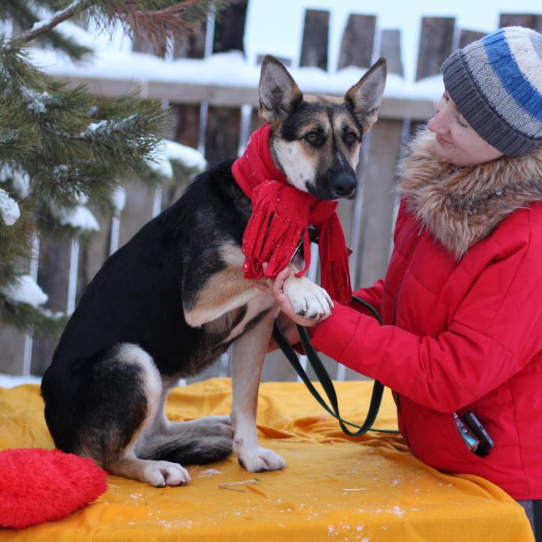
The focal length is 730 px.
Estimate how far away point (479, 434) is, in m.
2.365
